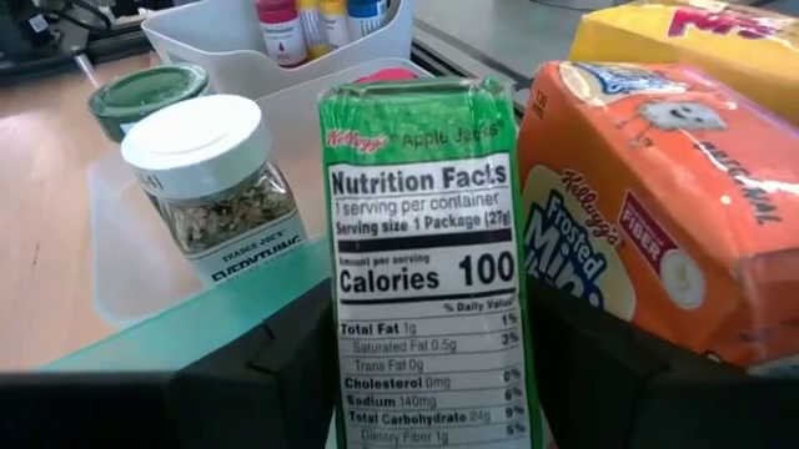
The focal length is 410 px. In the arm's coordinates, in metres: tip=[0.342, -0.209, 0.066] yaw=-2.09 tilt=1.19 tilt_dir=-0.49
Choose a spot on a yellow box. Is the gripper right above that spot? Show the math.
Yellow box: pixel (730, 39)
Where the gripper would land: (436, 290)
Offset right in the picture: about 0.076 m
Offset up in the picture: about 0.036 m
Picture right, in the arm's axes = (cos(yaw), sin(yaw)) = (cos(-2.09), sin(-2.09)) = (-0.496, -0.868)
Picture up, in the arm's axes = (-sin(yaw), cos(yaw)) = (0.868, -0.496)
Move = offset right * picture right + offset up * picture up = 0.076 * (-0.496, -0.868) + 0.036 * (0.868, -0.496) = (-0.006, -0.084) m
Target = tip + move = (0.342, -0.209) + (-0.006, -0.084) = (0.336, -0.293) m
Distance to move = sqrt((-0.006)^2 + (-0.084)^2) = 0.084 m
Lined up (within 0.02 m)? 0.084 >= 0.02, so no
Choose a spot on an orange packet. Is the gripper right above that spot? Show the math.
Orange packet: pixel (669, 129)
Where the gripper would land: (436, 290)
Offset right in the picture: about 0.047 m
Offset up in the picture: about 0.003 m
Picture right, in the arm's axes = (cos(yaw), sin(yaw)) = (cos(-2.09), sin(-2.09)) = (-0.496, -0.868)
Picture up, in the arm's axes = (-sin(yaw), cos(yaw)) = (0.868, -0.496)
Move = offset right * picture right + offset up * picture up = 0.047 * (-0.496, -0.868) + 0.003 * (0.868, -0.496) = (-0.021, -0.042) m
Target = tip + move = (0.342, -0.209) + (-0.021, -0.042) = (0.321, -0.251) m
Distance to move = sqrt((-0.021)^2 + (-0.042)^2) = 0.047 m
Lined up (within 0.02 m)? 0.047 >= 0.02, so no
